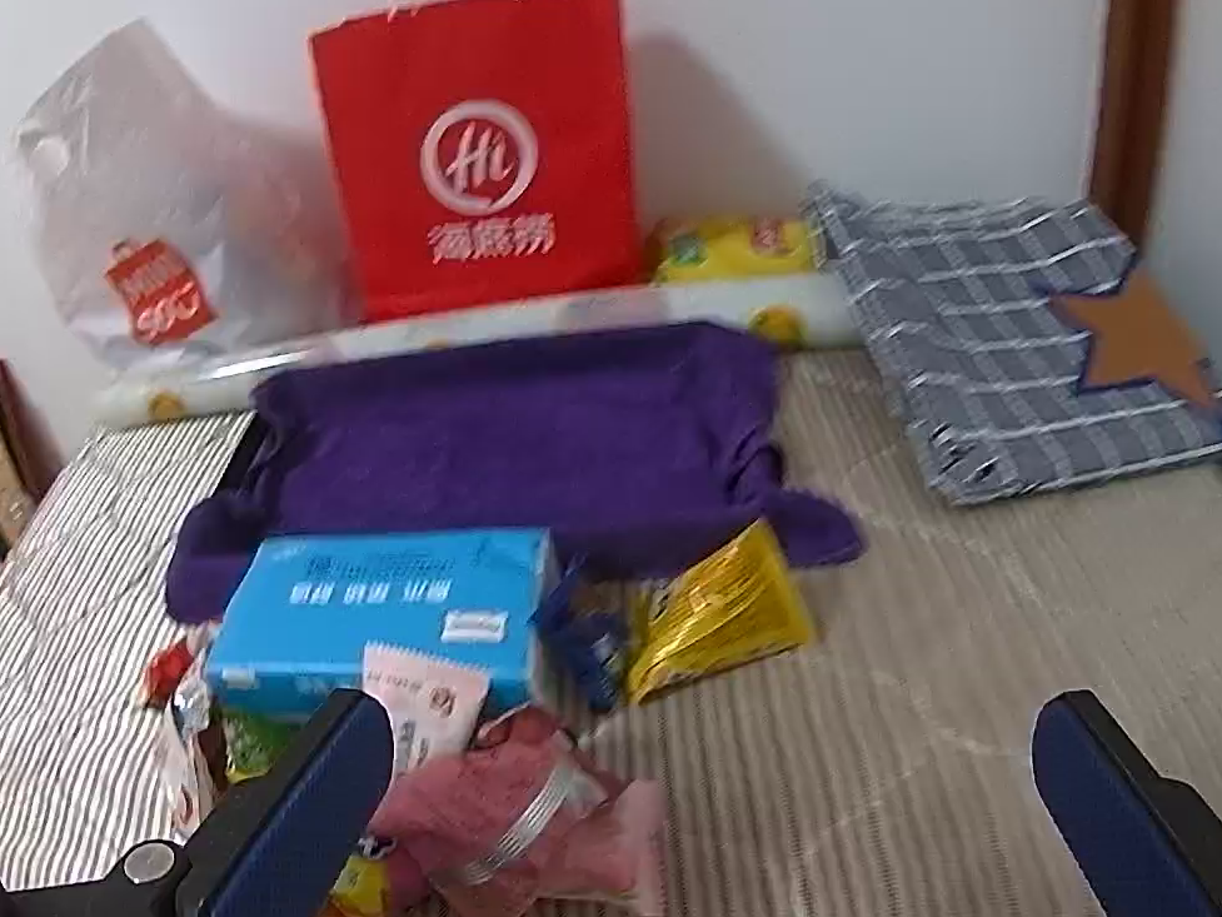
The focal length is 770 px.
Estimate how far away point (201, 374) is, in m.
0.508
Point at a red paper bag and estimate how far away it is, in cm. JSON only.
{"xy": [474, 118], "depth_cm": 48.2}
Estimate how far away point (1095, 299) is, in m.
0.542
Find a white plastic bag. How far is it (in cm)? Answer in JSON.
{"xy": [189, 230], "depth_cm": 45.1}
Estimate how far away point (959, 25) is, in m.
0.585
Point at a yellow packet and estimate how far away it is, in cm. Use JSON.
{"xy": [731, 609], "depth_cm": 33.1}
